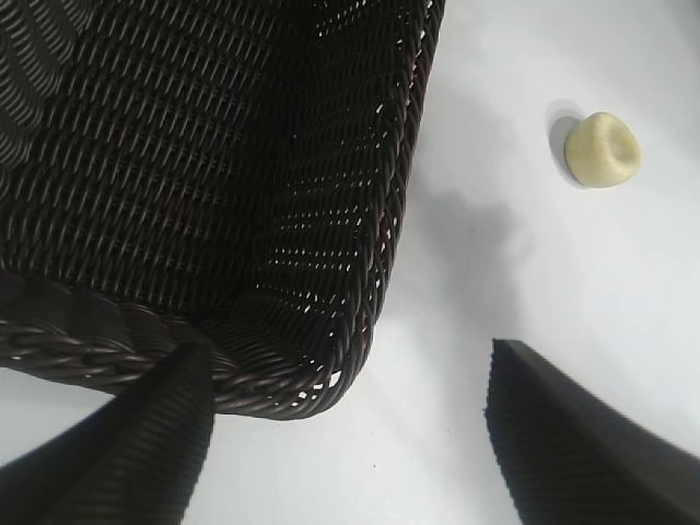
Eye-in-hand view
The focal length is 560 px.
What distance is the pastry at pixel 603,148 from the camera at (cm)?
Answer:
53 cm
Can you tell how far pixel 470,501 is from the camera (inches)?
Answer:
16 in
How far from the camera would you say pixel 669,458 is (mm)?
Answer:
77 mm
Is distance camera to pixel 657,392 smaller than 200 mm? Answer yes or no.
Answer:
no
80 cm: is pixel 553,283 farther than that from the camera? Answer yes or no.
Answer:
no
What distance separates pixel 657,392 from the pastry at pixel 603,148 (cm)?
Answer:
24 cm
